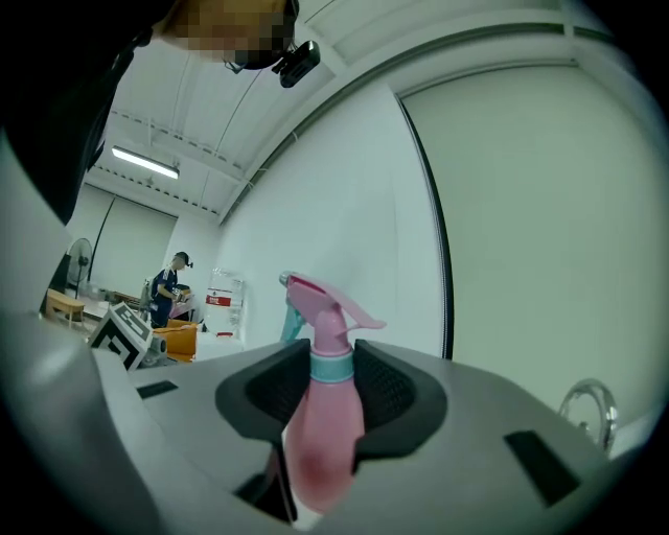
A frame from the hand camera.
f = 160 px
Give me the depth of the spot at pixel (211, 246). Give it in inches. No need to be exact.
Roughly 114 in.
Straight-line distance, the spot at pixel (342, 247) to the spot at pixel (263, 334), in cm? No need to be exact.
Close to 60 cm.
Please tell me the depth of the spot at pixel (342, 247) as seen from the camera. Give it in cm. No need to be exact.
It's about 52 cm away.
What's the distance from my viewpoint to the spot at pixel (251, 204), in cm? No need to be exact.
Estimated at 164 cm.
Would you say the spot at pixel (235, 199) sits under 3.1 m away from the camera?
yes
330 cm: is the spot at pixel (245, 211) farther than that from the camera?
no
